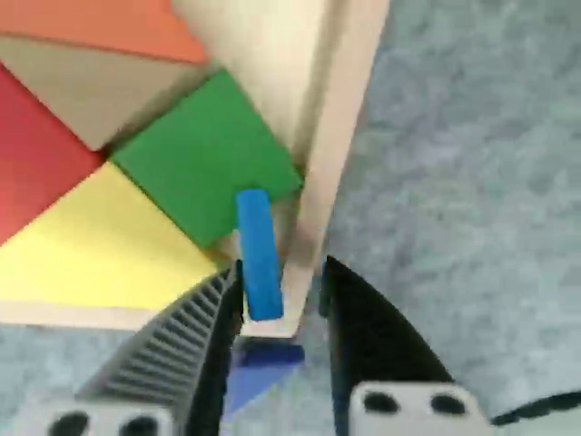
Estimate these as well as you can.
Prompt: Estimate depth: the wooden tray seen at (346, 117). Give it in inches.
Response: 4.1 in

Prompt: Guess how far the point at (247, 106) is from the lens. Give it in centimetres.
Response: 10.0 cm

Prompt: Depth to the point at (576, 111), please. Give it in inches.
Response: 4.8 in

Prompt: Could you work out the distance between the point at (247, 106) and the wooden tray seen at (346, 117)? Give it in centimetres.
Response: 2.5 cm

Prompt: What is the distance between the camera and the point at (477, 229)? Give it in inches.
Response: 5.5 in

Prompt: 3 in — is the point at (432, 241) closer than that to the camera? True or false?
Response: False

